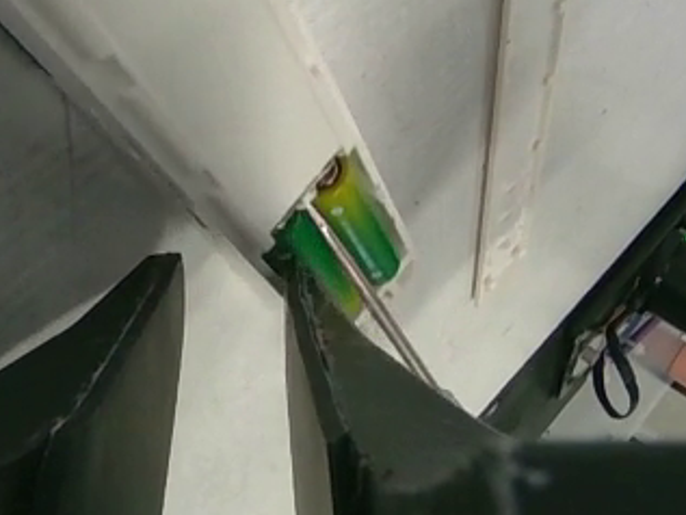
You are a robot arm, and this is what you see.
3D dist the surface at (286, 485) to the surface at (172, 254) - 13.8 cm
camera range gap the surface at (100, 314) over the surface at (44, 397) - 2.7 cm
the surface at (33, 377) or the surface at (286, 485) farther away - The surface at (286, 485)
